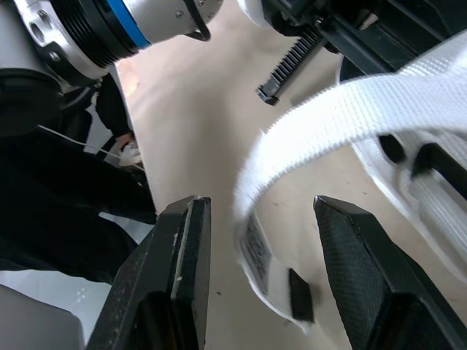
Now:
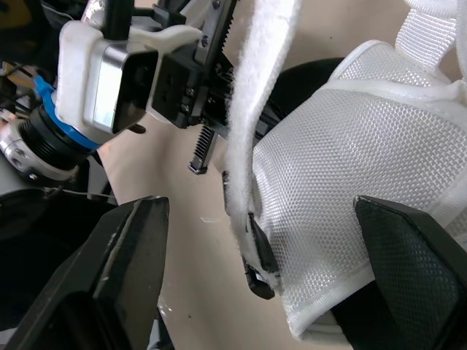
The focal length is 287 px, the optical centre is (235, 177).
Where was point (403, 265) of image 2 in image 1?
on the gripper
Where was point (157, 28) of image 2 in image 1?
out of view
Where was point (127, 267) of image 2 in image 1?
on the gripper
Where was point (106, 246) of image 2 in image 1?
on the gripper
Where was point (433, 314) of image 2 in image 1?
on the gripper
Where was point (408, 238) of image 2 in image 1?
on the gripper
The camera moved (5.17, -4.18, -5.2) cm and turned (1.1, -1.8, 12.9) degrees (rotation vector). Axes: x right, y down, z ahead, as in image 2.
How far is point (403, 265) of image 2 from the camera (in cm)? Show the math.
Match in image 1: it moves with the camera, so can't triangulate
Estimated depth ≈ 7.2 cm
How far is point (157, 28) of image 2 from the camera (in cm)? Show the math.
Match in image 1: out of view, so can't triangulate
Estimated depth ≈ 18.8 cm
